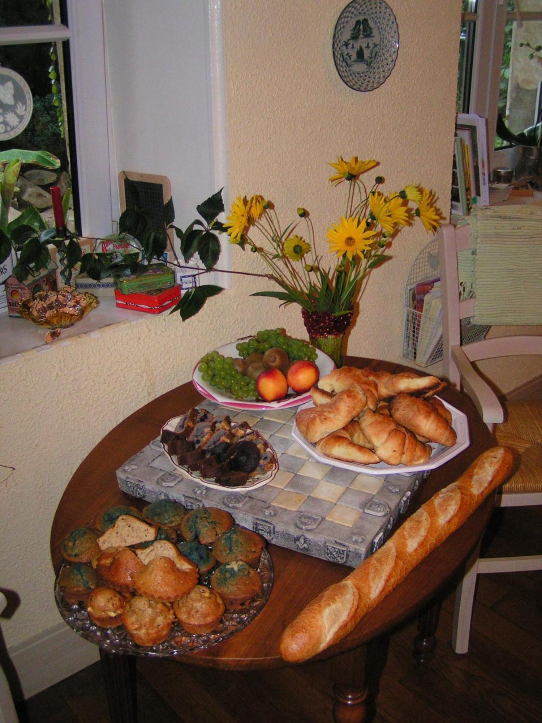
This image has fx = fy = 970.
Please work out how wide the yellow flower bouquet @ (343, 243) is. Use m. No need to be exact.
0.4 m
Please work out how wide the green grape bunch @ (258, 342) is. Use m. No need to be exact.
0.1 m
What length does the green grape bunch @ (258, 342) have, in m? No need to be exact.
0.2 m
How about the baguette, does it exceed 0.079 m across?
no
